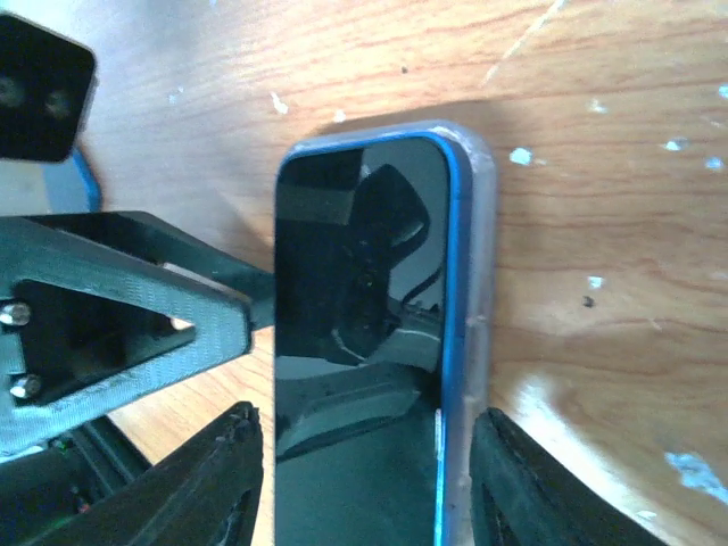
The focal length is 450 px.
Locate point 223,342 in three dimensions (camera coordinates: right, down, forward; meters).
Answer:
(-0.040, 0.021, 0.127)

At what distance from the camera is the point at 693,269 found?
0.084 m

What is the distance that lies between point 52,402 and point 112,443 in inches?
9.21

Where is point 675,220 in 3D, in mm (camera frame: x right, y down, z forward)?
(60, -10, 85)

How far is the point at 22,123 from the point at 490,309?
0.152 meters

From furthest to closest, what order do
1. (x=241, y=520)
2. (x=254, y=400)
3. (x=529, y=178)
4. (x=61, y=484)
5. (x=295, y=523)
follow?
(x=61, y=484), (x=254, y=400), (x=295, y=523), (x=529, y=178), (x=241, y=520)

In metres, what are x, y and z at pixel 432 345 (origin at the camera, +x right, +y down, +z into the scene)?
(0.016, 0.017, 0.102)

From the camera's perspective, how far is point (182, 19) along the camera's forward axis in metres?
0.209

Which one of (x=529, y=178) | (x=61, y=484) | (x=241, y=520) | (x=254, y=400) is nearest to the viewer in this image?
(x=241, y=520)

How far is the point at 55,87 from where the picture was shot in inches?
5.64

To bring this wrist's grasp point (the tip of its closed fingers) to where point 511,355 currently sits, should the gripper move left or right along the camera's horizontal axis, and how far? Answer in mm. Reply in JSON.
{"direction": "right", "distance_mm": 35}

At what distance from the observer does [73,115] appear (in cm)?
15.4

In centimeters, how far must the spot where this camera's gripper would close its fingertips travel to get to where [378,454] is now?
2.4

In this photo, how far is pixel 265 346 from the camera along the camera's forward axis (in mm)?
181

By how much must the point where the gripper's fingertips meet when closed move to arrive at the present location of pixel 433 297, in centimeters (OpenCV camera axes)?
(1.4, -2.7, 0.6)

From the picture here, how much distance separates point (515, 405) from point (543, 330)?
0.021 m

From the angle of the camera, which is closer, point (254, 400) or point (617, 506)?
point (617, 506)

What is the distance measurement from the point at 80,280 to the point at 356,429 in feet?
0.277

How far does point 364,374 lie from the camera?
4.58 inches

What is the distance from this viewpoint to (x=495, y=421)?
3.32 inches

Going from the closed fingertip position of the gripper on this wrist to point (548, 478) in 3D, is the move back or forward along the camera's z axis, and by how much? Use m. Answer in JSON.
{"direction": "back", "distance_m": 0.032}

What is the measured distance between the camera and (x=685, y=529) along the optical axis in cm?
8.8

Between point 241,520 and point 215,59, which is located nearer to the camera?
point 241,520

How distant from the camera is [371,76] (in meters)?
0.133

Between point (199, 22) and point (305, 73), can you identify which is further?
point (199, 22)

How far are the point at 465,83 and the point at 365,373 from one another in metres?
0.079
